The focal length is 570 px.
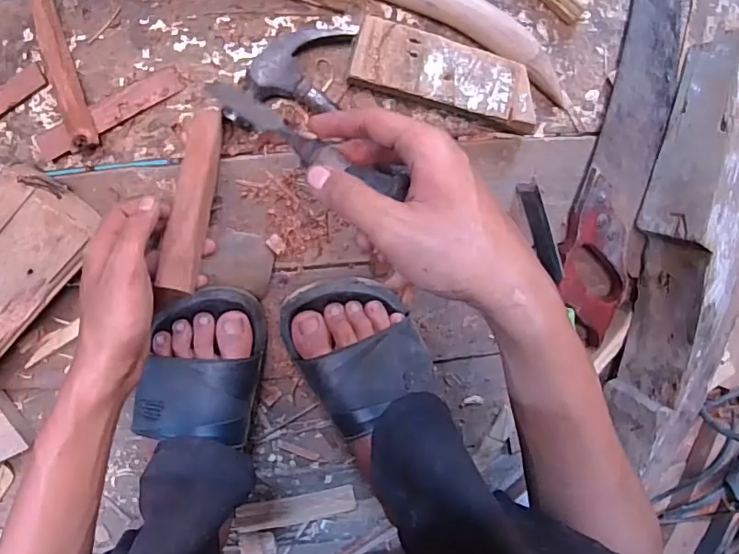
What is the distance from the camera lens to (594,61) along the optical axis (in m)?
0.513

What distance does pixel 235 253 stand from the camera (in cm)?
48.3

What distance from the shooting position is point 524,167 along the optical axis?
20.54 inches

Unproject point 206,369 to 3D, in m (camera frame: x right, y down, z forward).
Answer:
(-0.138, 0.081, 0.469)

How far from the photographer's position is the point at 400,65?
0.443 metres

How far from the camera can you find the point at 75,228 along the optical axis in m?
0.414

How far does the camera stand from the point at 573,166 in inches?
21.08

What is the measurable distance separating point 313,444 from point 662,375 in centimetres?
36.8

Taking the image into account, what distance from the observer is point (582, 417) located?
306 millimetres

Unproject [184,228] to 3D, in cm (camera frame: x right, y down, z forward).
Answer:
(-13.7, -3.6, 40.4)

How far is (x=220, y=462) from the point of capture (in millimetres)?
359

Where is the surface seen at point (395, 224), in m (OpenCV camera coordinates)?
(0.014, -0.027, 0.295)

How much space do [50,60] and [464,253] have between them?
0.370m

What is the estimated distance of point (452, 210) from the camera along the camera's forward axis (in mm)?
293
